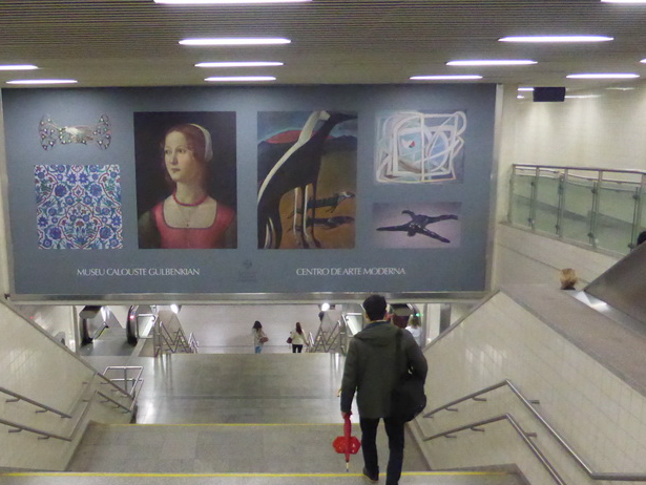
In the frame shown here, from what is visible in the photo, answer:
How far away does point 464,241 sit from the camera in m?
13.6

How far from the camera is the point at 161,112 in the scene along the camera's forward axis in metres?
12.7

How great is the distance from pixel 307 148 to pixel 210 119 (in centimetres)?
170

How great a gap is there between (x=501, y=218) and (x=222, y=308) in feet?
49.4

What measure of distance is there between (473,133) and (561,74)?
5.85 ft

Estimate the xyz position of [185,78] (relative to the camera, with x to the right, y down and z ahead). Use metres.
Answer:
(-2.08, -2.47, 11.50)

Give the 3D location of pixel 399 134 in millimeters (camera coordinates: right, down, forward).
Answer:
(1261, -1791, 13159)

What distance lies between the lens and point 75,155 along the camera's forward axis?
12814 mm

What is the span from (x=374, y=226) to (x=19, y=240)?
6236 mm

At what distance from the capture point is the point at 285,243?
1318 centimetres

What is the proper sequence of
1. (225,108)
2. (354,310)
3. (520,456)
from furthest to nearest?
(354,310)
(225,108)
(520,456)

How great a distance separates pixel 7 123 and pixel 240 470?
27.3 ft

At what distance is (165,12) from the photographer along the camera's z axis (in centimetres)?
571

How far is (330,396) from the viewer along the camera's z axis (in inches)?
505

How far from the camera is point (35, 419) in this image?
7.04 meters

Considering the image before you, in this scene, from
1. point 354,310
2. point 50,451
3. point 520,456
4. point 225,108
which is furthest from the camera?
point 354,310

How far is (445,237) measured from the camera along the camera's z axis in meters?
13.5

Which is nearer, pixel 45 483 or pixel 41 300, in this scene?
pixel 45 483

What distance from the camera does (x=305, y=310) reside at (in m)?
25.9

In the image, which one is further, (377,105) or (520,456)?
(377,105)

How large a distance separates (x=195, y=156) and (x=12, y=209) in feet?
11.1

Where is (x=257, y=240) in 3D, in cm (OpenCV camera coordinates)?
(-113, -2, 1313)

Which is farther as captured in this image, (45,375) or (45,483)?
(45,375)
